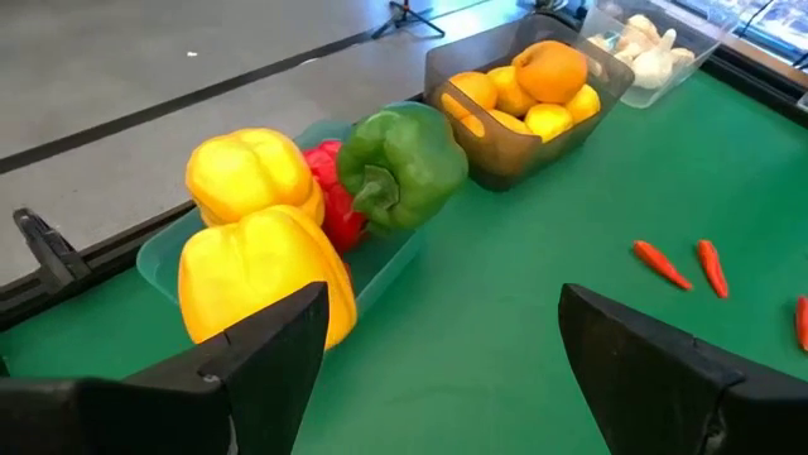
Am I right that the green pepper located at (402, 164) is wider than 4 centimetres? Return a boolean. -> True
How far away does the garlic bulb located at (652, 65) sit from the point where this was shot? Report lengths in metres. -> Around 0.499 metres.
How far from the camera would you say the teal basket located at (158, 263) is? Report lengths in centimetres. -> Around 24.6 centimetres.
